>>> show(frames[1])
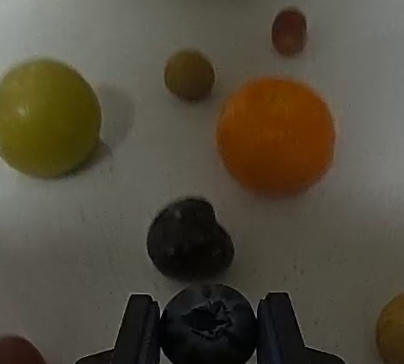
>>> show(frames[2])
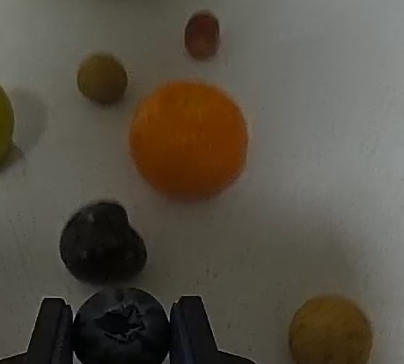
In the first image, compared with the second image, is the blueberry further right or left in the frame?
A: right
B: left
A
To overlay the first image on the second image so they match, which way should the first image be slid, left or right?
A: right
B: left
B
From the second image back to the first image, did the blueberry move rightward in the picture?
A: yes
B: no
A
